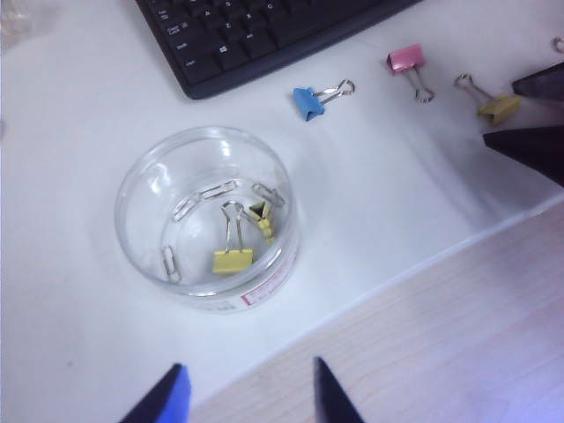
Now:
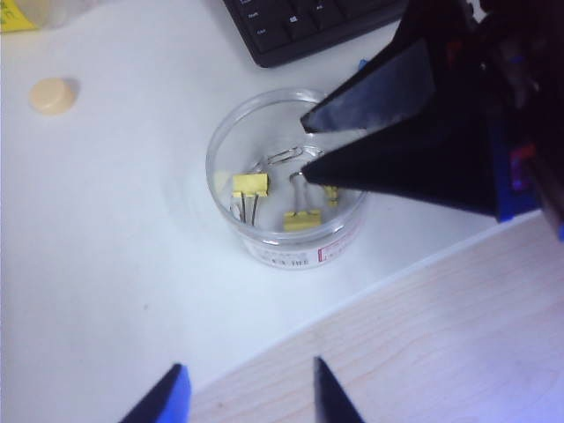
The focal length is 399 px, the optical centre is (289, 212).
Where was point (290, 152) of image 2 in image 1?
[222, 187]
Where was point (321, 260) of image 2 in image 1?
[249, 304]
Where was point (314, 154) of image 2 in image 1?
[247, 188]
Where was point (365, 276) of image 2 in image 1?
[301, 316]
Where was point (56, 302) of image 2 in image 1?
out of view
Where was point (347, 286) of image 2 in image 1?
[282, 328]
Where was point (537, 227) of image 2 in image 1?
[484, 249]
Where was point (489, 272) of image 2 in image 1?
[437, 299]
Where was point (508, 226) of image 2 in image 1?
[447, 254]
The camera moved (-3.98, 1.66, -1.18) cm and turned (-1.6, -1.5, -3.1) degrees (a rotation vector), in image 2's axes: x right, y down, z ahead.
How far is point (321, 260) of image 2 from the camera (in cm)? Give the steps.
Same point in image 1: (249, 304)
Lens distortion: small
Without the rotation = (249, 304) rotated by (1.6, 1.5, 3.1) degrees = (255, 290)
Disparity in x = 255 - 321 = -66 px
Pixels from centre = 255 - 289 = -34 px
Depth = (focal length * move right - pixels from centre * move ahead) / disparity = (399 * (-3.98) - (-34) * (-1.18)) / (-66) = (-1588.02 - 40.12) / (-66) = -1628.14 / (-66) = 24.7 cm
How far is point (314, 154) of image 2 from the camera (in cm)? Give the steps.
Same point in image 1: (247, 188)
Lens distortion: small
Without the rotation = (247, 188) rotated by (1.6, 1.5, 3.1) degrees = (259, 175)
Disparity in x = 259 - 314 = -55 px
Pixels from centre = 259 - 289 = -30 px
Depth = (focal length * move right - pixels from centre * move ahead) / disparity = (399 * (-3.98) - (-30) * (-1.18)) / (-55) = (-1588.02 - 35.4) / (-55) = -1623.42 / (-55) = 29.5 cm
